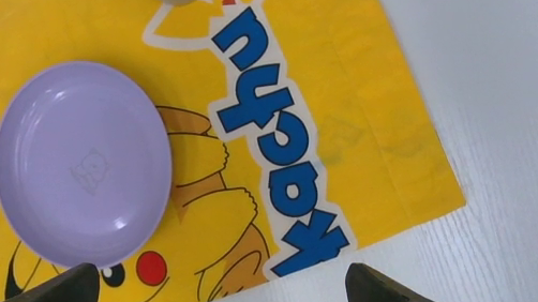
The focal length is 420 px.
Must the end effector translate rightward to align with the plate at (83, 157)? no
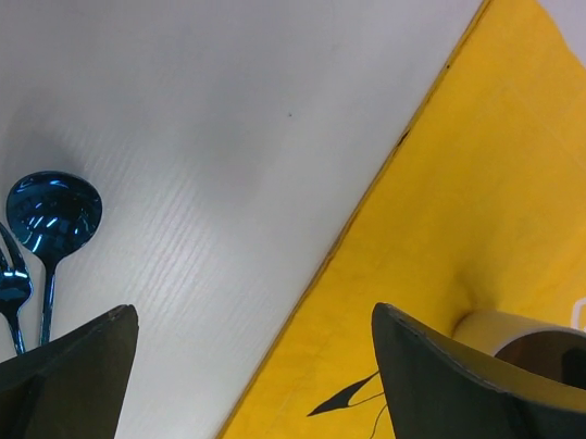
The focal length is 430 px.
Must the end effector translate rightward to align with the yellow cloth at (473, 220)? yes
